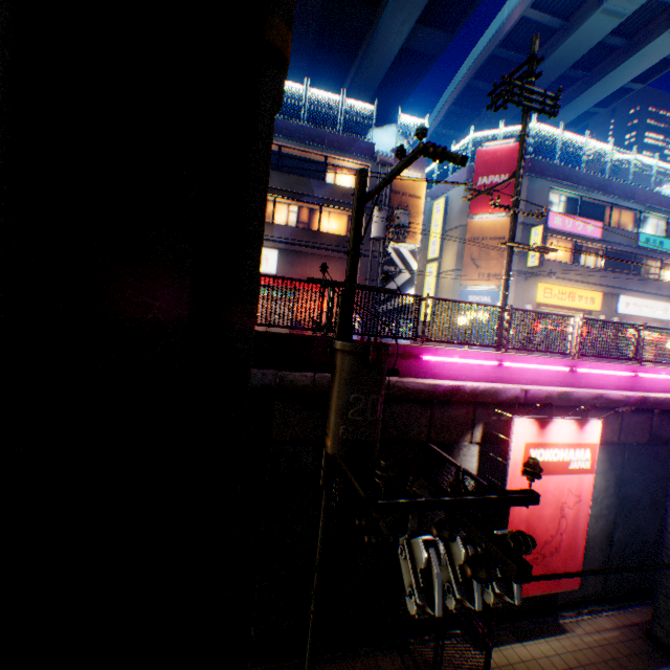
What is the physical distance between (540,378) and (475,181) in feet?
58.6

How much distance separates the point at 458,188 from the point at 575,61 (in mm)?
14661

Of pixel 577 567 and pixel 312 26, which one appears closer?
pixel 577 567

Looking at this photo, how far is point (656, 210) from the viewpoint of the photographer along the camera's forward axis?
78.7 feet

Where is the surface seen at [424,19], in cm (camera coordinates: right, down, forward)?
(711, -2506, 2659)

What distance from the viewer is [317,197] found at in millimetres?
20328

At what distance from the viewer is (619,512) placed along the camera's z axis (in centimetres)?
970

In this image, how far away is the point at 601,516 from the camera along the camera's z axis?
9523 mm

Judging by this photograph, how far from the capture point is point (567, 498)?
823cm

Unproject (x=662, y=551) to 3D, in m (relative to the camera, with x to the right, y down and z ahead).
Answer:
(8.54, 5.64, 8.74)

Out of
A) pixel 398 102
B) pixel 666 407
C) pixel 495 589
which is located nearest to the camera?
pixel 495 589

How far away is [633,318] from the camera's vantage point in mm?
24828

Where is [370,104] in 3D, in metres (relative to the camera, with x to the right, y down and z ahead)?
(3.92, -25.82, 37.47)

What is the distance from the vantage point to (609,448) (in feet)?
30.9

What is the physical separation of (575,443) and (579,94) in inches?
1381

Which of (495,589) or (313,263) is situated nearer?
(495,589)

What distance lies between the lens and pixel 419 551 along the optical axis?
2.27 metres

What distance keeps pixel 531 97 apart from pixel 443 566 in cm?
1186

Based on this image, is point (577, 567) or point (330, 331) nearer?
point (330, 331)

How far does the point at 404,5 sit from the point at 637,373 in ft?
93.9

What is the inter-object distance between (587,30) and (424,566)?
3496 centimetres

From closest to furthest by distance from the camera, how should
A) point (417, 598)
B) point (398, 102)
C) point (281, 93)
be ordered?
point (417, 598), point (281, 93), point (398, 102)

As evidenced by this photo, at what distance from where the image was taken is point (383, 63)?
2928cm
